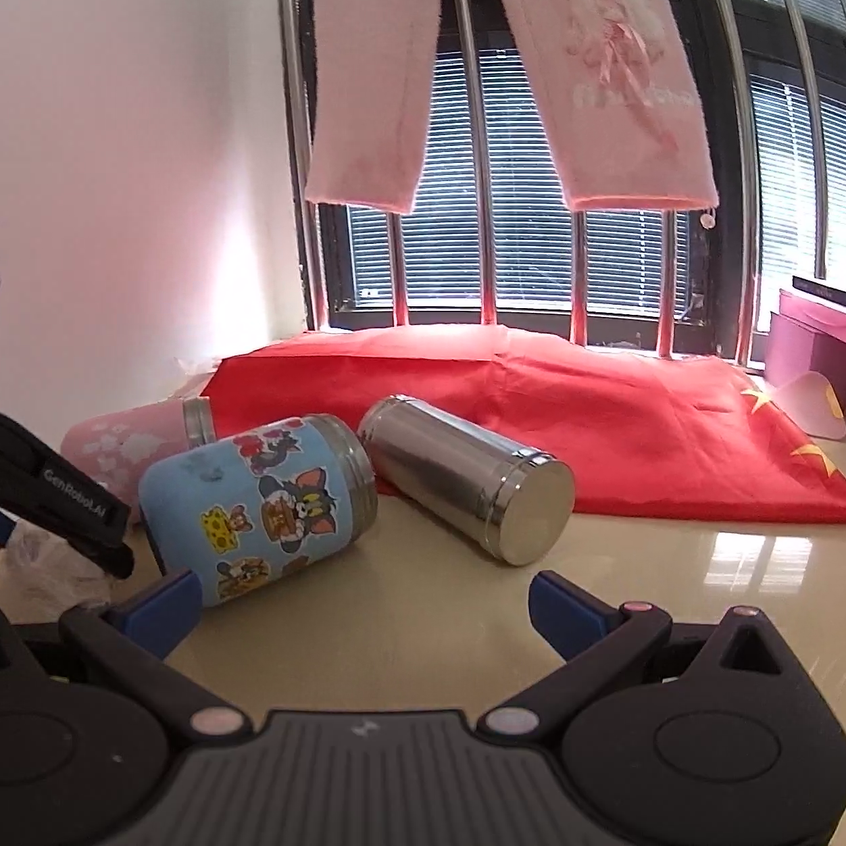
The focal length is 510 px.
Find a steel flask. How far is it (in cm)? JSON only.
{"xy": [467, 480], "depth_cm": 27.1}
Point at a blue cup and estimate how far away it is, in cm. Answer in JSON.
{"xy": [257, 501], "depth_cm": 23.4}
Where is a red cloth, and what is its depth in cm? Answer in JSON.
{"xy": [535, 407], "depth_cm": 43.5}
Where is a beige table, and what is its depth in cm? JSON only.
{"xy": [669, 576], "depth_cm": 24.4}
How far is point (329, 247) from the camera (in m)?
0.764
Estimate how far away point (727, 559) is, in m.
0.245
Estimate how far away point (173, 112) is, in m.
0.552
